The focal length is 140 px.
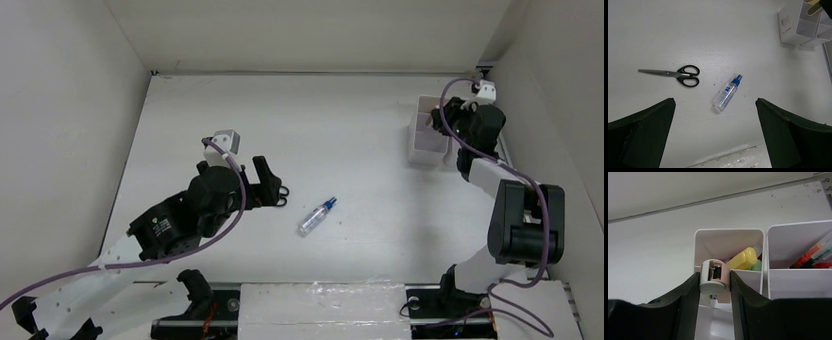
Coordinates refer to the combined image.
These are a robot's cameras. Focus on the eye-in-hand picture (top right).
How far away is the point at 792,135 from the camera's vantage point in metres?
0.078

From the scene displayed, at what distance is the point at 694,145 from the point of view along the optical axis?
36.3 cm

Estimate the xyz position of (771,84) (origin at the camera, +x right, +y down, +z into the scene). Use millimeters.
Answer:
(184, -5, 494)

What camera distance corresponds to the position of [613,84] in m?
0.320

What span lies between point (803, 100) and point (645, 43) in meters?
0.584

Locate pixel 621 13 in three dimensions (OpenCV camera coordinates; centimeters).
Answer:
(-25.9, -18.7, 35.2)

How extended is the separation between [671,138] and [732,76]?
248 mm

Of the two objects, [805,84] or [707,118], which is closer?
[707,118]

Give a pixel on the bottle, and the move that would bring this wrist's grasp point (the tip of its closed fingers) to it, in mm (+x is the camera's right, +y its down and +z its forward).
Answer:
(727, 93), offset (24, 7, 243)

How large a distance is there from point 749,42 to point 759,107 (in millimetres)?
393

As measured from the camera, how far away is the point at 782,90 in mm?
507

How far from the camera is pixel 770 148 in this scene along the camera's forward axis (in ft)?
0.369

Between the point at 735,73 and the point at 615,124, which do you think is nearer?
the point at 615,124

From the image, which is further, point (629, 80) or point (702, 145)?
point (702, 145)

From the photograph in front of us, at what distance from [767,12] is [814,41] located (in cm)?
22.6

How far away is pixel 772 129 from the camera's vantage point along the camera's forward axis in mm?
107

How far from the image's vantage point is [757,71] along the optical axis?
480mm

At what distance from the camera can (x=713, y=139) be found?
38.5 cm
